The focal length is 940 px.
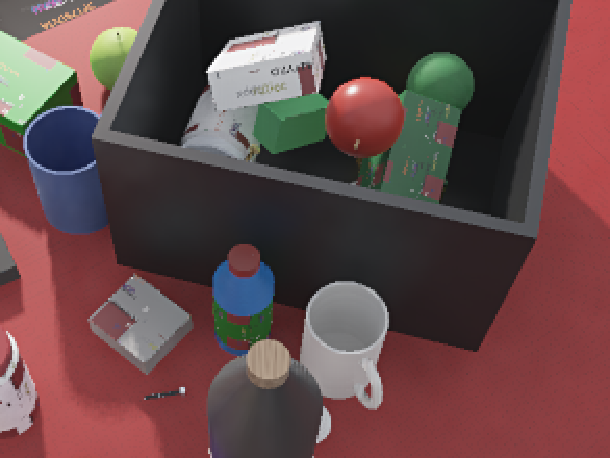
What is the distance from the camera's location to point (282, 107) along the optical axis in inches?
38.68

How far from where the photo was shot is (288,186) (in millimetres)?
834

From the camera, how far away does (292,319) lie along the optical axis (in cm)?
100.3

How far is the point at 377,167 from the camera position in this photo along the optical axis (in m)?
0.946

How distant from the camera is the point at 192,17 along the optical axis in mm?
1068

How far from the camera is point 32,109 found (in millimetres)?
1056
